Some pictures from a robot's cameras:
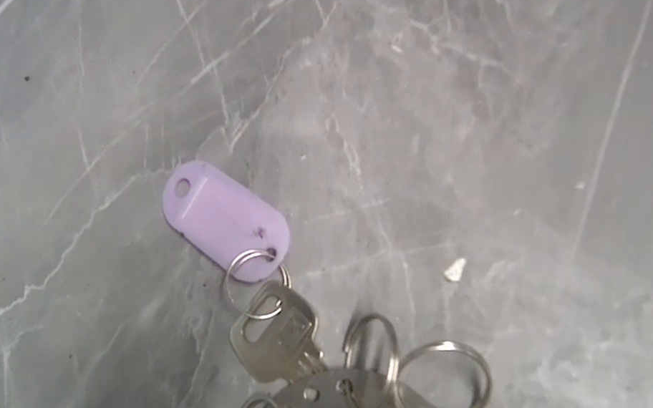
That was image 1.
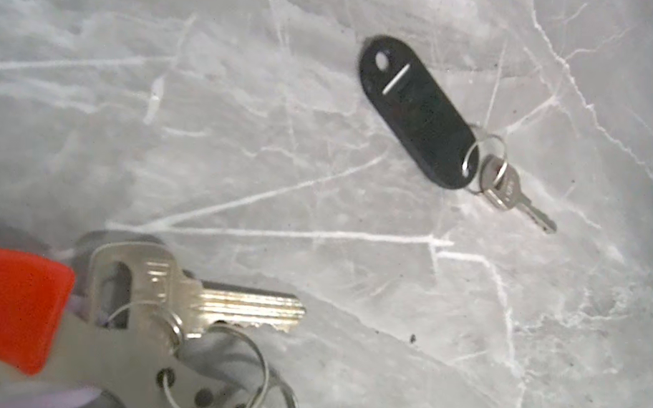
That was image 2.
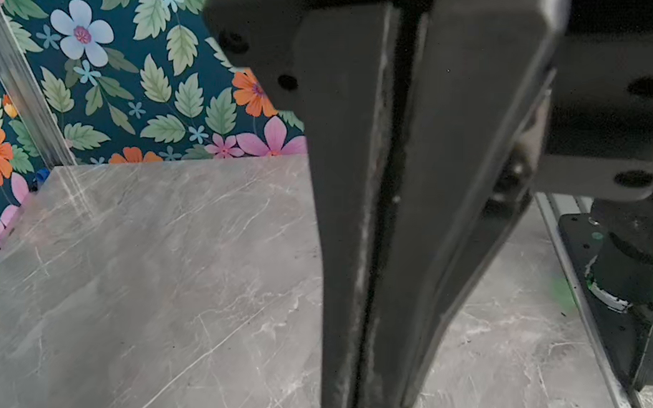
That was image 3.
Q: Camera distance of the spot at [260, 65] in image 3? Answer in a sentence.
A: Seen from the camera, the spot at [260, 65] in image 3 lies at a depth of 0.118 m.
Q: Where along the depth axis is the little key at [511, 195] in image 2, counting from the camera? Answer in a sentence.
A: The little key at [511, 195] in image 2 is at a depth of 0.164 m.
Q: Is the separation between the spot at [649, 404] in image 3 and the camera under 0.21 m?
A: No.
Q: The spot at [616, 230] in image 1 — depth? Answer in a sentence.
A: Along the camera's viewing axis, the spot at [616, 230] in image 1 is 0.119 m out.
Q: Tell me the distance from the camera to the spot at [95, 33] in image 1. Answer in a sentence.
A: The distance between the camera and the spot at [95, 33] in image 1 comes out to 0.181 m.
